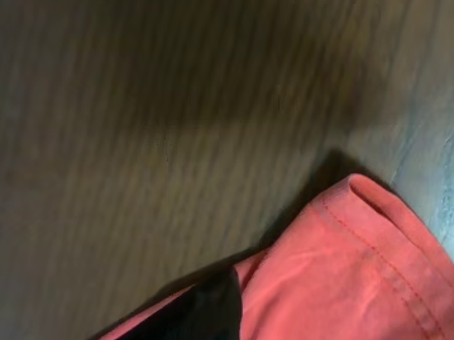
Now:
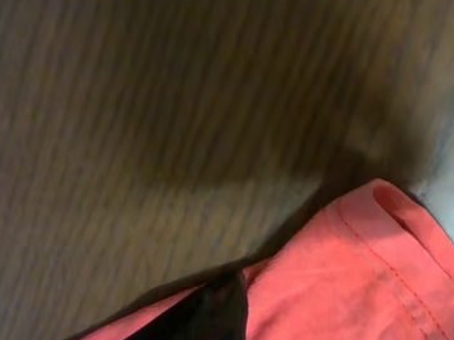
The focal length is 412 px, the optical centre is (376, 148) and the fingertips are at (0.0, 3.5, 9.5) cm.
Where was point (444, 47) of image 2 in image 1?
[401, 60]
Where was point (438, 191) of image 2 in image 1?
[406, 179]
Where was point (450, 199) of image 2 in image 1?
[417, 185]
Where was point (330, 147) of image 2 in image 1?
[313, 148]
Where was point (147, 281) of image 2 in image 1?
[166, 275]
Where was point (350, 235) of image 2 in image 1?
[335, 223]
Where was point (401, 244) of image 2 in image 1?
[378, 227]
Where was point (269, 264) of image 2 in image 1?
[268, 253]
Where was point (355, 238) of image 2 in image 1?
[340, 224]
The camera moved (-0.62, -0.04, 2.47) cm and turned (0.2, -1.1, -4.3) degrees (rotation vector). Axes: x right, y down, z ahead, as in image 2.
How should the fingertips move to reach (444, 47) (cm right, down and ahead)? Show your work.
Same point in image 1: (401, 60)
Lens distortion: small
Corrected for the turn = (401, 60) rotated by (-0.2, 1.1, 4.3) degrees = (415, 64)
Parallax in x = 415 - 444 = -29 px
Pixels from centre = 415 - 376 = 39 px
Depth = (focal length * move right - pixels from centre * move ahead) / parallax = (412 * (-0.62) - 39 * 2.47) / (-29) = (-255.44 - 96.33) / (-29) = -351.77 / (-29) = 12.1 cm
Right of the camera = (x - centre x) * depth / focal length = (444 - 376) * 12.1 / 412 = 2.0 cm
Down from the camera = (y - centre y) * depth / focal length = (47 - 148) * 12.1 / 412 = -3.0 cm
Offset = (right, down, depth) - fingertips = (2.0, -3.0, 12.1) - (0.0, 3.5, 9.5) = (2.0, -6.5, 2.6) cm
If I closed now, would that point be between the fingertips? no
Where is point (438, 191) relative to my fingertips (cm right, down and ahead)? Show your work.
Same point in image 1: (406, 179)
Lens distortion: small
Corrected for the turn = (406, 179) rotated by (-0.2, 1.1, 4.3) degrees = (411, 183)
Parallax in x = 411 - 438 = -27 px
Pixels from centre = 411 - 376 = 35 px
Depth = (focal length * move right - pixels from centre * move ahead) / parallax = (412 * (-0.62) - 35 * 2.47) / (-27) = (-255.44 - 86.45) / (-27) = -341.89 / (-27) = 12.7 cm
Right of the camera = (x - centre x) * depth / focal length = (438 - 376) * 12.7 / 412 = 1.9 cm
Down from the camera = (y - centre y) * depth / focal length = (191 - 148) * 12.7 / 412 = 1.3 cm
Offset = (right, down, depth) - fingertips = (1.9, 1.3, 12.7) - (0.0, 3.5, 9.5) = (1.9, -2.2, 3.2) cm
If I closed now, would that point be between the fingertips? no
